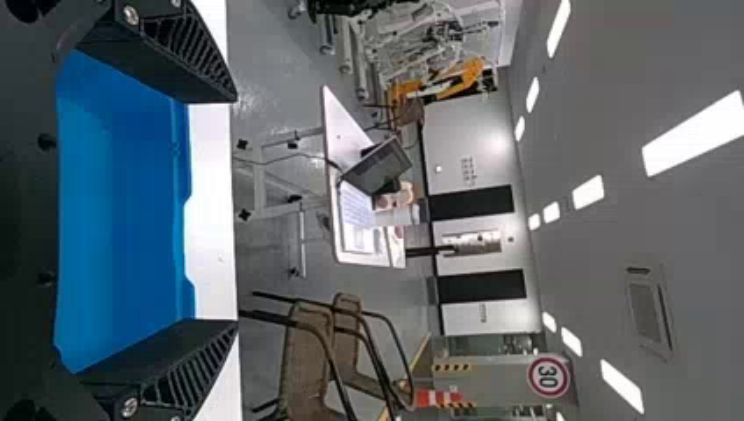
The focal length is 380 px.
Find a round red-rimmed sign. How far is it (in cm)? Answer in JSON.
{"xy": [548, 376], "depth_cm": 434.9}
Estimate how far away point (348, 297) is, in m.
2.03
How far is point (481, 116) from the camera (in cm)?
823.8
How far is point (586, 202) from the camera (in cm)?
509.0
